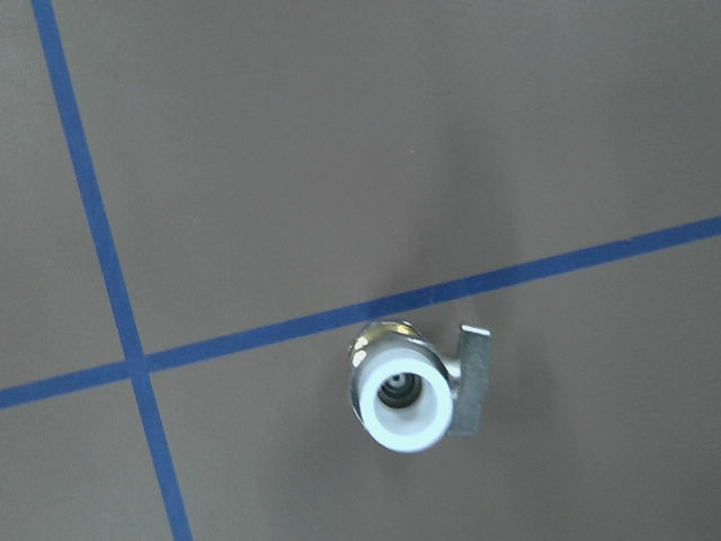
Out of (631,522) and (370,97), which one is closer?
(370,97)

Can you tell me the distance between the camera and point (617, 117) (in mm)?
274

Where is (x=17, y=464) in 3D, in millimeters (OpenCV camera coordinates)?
(-183, 102, 277)

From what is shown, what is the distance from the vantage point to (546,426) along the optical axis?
0.934 ft

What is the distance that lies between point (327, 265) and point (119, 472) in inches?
6.17

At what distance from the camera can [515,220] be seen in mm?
276

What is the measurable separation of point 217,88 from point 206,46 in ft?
0.07

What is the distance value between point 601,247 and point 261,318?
7.25 inches

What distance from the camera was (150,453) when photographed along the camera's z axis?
279 millimetres

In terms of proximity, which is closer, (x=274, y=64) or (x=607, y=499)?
(x=274, y=64)

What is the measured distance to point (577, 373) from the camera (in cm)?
28.3

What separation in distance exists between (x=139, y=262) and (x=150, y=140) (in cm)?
6.3

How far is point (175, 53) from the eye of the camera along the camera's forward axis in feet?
0.87

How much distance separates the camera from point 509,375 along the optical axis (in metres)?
0.28

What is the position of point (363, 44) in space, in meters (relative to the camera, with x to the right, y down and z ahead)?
(0.001, -0.117, 0.267)

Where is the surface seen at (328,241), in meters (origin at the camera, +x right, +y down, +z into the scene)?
(-0.017, -0.016, 0.274)

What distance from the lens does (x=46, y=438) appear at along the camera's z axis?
27.6 centimetres

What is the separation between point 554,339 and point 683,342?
0.07 meters

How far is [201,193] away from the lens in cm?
27.0

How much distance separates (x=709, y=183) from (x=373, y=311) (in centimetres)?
19.2
